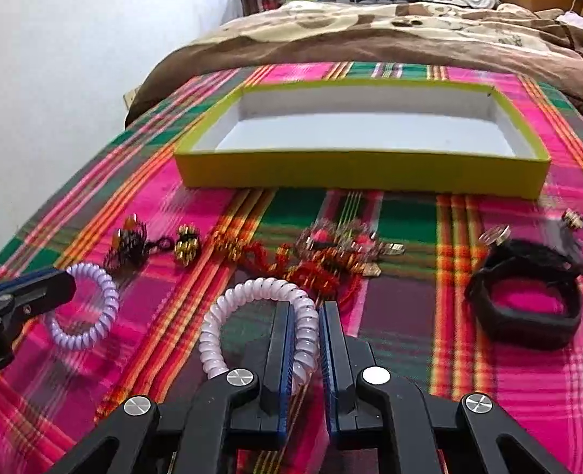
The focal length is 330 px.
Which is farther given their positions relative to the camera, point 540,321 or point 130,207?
point 130,207

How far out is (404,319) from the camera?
14.9 cm

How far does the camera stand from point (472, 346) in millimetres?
131

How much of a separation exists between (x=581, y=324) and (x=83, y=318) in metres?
0.29

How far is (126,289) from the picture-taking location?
0.19 meters

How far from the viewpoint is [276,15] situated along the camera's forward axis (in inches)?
44.58

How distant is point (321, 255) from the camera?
173 mm

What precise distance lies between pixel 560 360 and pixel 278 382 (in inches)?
5.35

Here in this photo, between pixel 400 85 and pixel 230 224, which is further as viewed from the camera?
pixel 400 85

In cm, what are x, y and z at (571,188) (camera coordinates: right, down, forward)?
(21.9, -3.6, 18.9)

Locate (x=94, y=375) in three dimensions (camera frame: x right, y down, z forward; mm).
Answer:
(-107, 75, 146)

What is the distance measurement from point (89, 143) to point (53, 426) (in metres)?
1.57

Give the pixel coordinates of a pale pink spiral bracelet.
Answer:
[241, 298]

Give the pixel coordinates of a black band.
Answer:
[527, 304]

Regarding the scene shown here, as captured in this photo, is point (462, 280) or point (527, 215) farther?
point (527, 215)

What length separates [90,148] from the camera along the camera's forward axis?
1350 millimetres

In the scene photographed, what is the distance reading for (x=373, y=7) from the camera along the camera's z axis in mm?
1240

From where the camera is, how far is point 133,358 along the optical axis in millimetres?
153

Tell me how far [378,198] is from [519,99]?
0.28 meters
